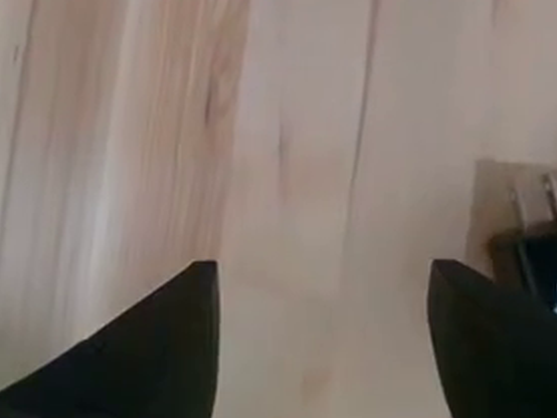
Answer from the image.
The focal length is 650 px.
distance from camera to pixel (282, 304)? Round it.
0.23 m.

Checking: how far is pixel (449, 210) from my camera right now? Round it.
0.24 m.

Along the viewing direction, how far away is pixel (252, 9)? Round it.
0.23 m.

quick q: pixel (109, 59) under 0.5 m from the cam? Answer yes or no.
Yes.

